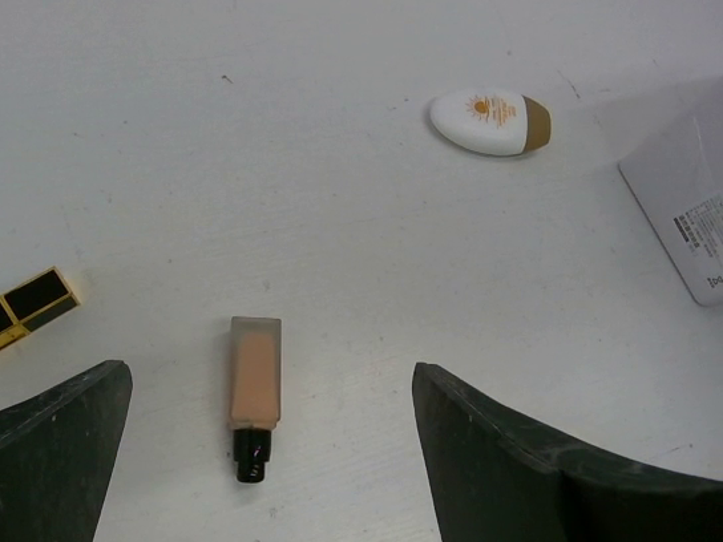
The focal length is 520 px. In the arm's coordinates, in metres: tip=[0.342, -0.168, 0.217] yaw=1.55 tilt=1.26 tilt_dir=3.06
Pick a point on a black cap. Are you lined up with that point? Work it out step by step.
Black cap: pixel (253, 452)
Spot straight below the gripper: (226, 451)
Error right in the image ≈ 0.015 m
Error up in the image ≈ -0.003 m
Image right, in the arm's axes = (cos(yaw), sin(yaw)) = (cos(1.55), sin(1.55)) = (0.021, 1.000)
Image up, in the arm's axes = (-sin(yaw), cos(yaw)) = (-1.000, 0.021)
Move = error right × image right + error up × image up = 0.015 × (0.021, 1.000) + (-0.003) × (-1.000, 0.021) = (0.003, 0.015) m
New position = tip + move = (0.342, -0.168) + (0.003, 0.015) = (0.345, -0.153) m
Distance to move = √(0.003² + 0.015²) = 0.015 m
Lined up (within 0.02 m)? 0.015 < 0.02, so yes
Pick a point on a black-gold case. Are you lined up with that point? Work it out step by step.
Black-gold case: pixel (12, 315)
Spot straight below the gripper: (226, 451)
Error right in the image ≈ -0.135 m
Error up in the image ≈ 0.074 m
Image right, in the arm's axes = (cos(yaw), sin(yaw)) = (cos(1.55), sin(1.55)) = (0.021, 1.000)
Image up, in the arm's axes = (-sin(yaw), cos(yaw)) = (-1.000, 0.021)
Move = error right × image right + error up × image up = -0.135 × (0.021, 1.000) + 0.074 × (-1.000, 0.021) = (-0.077, -0.133) m
New position = tip + move = (0.342, -0.168) + (-0.077, -0.133) = (0.265, -0.301) m
Distance to move = √((-0.077)² + (-0.133)²) = 0.154 m
Lined up (within 0.02 m)? 0.154 ≥ 0.02, so no
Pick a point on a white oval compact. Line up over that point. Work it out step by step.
White oval compact: pixel (491, 122)
Spot straight below the gripper: (226, 451)
Error right in the image ≈ 0.199 m
Error up in the image ≈ 0.257 m
Image right, in the arm's axes = (cos(yaw), sin(yaw)) = (cos(1.55), sin(1.55)) = (0.021, 1.000)
Image up, in the arm's axes = (-sin(yaw), cos(yaw)) = (-1.000, 0.021)
Move = error right × image right + error up × image up = 0.199 × (0.021, 1.000) + 0.257 × (-1.000, 0.021) = (-0.253, 0.204) m
New position = tip + move = (0.342, -0.168) + (-0.253, 0.204) = (0.089, 0.036) m
Distance to move = √((-0.253)² + 0.204²) = 0.325 m
Lined up already (within 0.02 m)? 0.325 ≥ 0.02, so no
